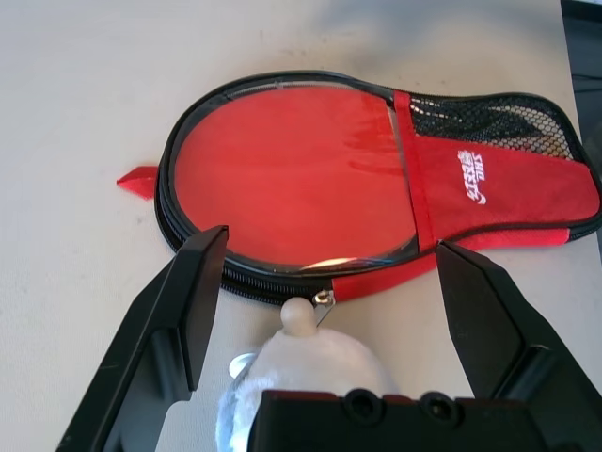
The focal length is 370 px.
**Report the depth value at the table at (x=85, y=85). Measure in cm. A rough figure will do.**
That's 29 centimeters.

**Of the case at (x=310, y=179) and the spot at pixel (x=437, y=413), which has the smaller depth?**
The spot at pixel (x=437, y=413) is in front.

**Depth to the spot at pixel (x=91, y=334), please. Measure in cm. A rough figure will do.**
It's roughly 18 centimeters from the lens.

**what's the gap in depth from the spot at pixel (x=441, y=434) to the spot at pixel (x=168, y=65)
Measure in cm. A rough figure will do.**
Close to 25 centimeters.

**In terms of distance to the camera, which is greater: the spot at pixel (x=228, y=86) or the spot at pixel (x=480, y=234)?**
The spot at pixel (x=228, y=86) lies farther out.

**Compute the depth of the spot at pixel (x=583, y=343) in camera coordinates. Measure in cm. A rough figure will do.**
It's 19 centimeters away.

